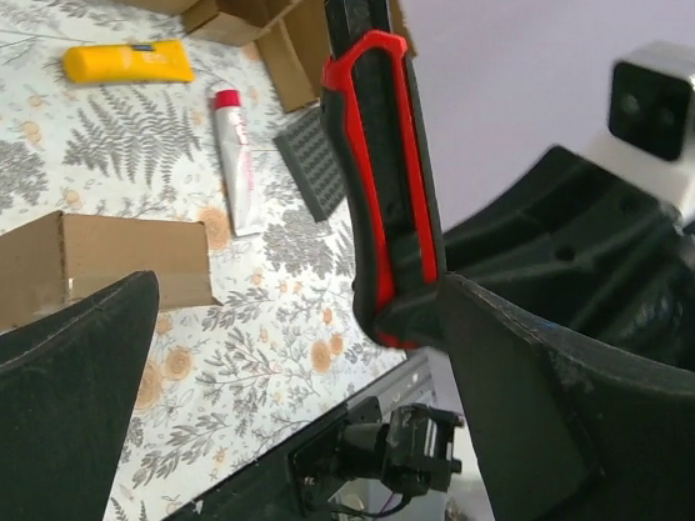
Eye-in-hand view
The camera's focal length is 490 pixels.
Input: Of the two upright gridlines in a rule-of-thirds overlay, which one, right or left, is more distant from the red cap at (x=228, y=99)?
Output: Right.
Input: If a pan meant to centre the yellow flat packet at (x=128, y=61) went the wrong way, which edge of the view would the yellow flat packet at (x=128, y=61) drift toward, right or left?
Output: Left.
